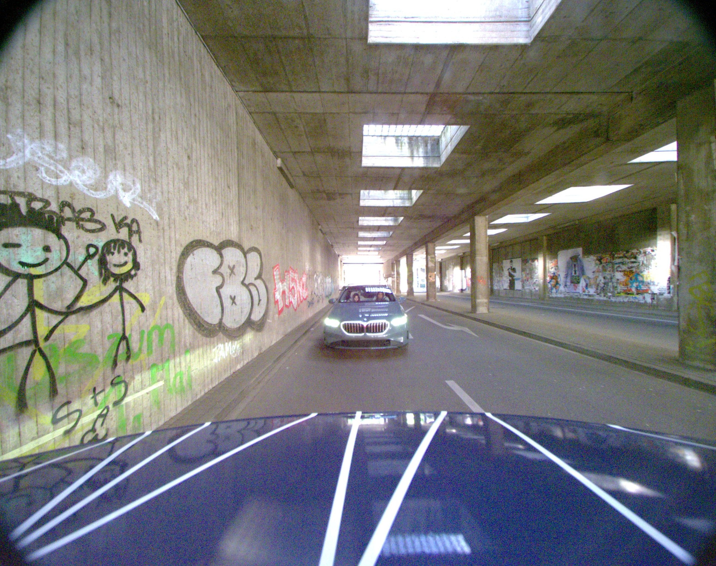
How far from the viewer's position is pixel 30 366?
1.65 m

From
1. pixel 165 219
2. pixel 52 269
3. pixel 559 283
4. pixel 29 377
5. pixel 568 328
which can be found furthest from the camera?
pixel 559 283

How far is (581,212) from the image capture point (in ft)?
41.7

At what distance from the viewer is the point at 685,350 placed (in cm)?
378

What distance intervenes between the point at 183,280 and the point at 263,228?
3010mm

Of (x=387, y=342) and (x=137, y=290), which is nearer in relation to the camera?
(x=137, y=290)

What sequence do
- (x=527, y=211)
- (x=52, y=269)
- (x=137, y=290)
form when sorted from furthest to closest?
1. (x=527, y=211)
2. (x=137, y=290)
3. (x=52, y=269)

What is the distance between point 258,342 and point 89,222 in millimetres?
3803

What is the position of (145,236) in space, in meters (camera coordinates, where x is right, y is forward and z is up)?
(-2.19, 2.58, 0.51)

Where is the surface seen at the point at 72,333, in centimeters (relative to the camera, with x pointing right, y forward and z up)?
(-215, 188, -36)

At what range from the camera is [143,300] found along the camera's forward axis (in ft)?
8.28

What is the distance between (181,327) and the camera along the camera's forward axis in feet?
9.94

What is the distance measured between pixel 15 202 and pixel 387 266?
39169mm

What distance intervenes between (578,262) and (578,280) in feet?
3.50

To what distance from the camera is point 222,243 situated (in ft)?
13.2

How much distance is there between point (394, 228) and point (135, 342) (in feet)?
46.1

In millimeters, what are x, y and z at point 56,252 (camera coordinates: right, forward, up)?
(-2160, 1793, 237)

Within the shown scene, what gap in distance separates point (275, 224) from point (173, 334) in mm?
4331

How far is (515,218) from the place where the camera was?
14.8 metres

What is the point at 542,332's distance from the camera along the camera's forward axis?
23.5ft

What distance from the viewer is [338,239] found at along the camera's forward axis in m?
19.1

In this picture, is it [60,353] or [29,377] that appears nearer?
[29,377]

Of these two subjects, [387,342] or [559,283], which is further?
[559,283]
